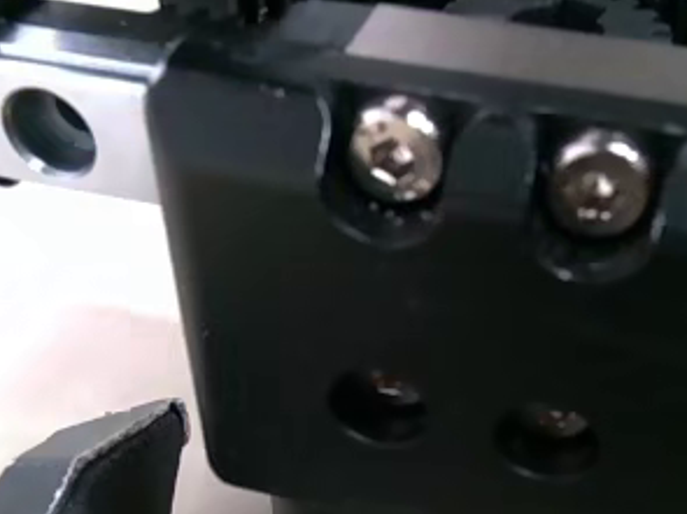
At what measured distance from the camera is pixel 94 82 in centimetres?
6.6

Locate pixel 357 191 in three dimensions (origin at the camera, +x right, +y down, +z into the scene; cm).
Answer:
(0.1, -0.4, 5.7)

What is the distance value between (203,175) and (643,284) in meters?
0.03

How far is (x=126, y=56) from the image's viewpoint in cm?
6.6

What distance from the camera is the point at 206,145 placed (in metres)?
0.06

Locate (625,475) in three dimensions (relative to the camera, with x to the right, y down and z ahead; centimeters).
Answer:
(1.8, 1.4, 5.8)

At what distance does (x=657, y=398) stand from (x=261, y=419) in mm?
27

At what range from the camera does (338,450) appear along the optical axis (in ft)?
0.21

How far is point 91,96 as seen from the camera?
66 millimetres

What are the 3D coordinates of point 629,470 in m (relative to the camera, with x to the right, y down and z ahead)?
(0.019, 0.014, 0.058)

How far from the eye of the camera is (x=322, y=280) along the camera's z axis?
5.8cm

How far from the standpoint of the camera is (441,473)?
2.43 inches

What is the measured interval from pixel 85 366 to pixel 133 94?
0.215 feet

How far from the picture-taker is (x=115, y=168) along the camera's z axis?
68mm

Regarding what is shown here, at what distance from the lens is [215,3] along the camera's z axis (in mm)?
74
